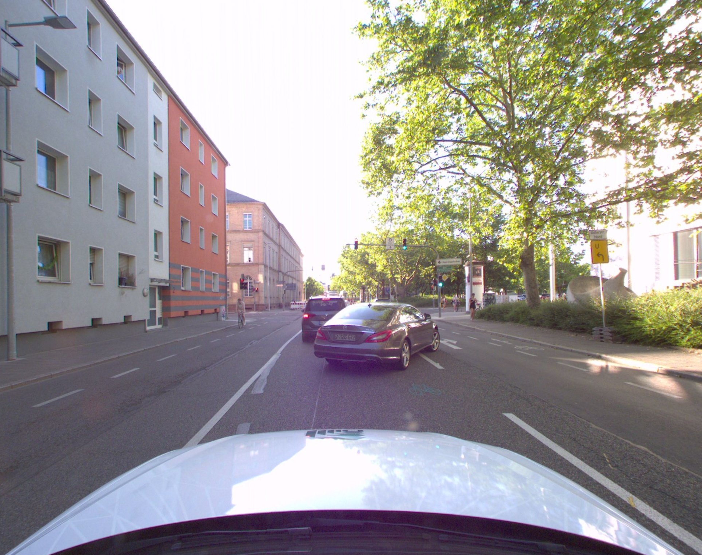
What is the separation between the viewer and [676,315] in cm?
967

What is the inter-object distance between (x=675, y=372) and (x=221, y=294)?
2460 cm

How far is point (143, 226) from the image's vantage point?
15.4 meters

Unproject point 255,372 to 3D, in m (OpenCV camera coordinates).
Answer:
(-2.08, 2.01, 7.34)

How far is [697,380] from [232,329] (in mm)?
17677

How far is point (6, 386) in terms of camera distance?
20.4ft

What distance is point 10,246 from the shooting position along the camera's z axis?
28.2ft

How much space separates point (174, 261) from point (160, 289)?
1.69 metres

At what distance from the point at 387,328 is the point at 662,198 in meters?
8.33

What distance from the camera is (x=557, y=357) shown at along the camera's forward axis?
930 cm

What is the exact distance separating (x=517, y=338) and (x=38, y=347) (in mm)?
15853

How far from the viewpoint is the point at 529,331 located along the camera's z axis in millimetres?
14882

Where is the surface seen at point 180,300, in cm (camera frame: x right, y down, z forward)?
(-948, 128, 1887)

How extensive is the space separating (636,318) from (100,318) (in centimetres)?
1764

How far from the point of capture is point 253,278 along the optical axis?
43991mm

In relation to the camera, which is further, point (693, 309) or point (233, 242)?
point (233, 242)

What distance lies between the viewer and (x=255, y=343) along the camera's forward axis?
12.5 meters

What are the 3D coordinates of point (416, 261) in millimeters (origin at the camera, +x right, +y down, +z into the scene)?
(10705, -2588, 60666)

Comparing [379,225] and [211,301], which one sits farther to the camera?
[379,225]

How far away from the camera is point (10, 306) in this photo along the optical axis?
8450 mm

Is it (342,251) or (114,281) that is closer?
(114,281)

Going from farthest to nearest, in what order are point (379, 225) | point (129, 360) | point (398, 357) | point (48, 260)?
1. point (379, 225)
2. point (48, 260)
3. point (129, 360)
4. point (398, 357)

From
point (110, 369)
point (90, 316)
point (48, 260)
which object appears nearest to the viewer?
point (110, 369)
